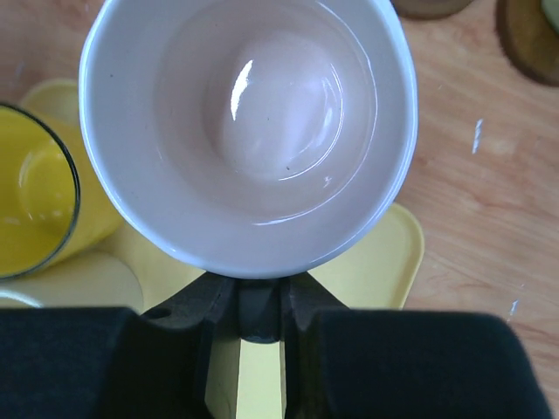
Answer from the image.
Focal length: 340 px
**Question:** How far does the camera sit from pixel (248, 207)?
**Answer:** 12.7 cm.

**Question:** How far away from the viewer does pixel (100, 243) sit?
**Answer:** 25.1 cm.

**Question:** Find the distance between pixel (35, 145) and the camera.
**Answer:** 23.6 cm.

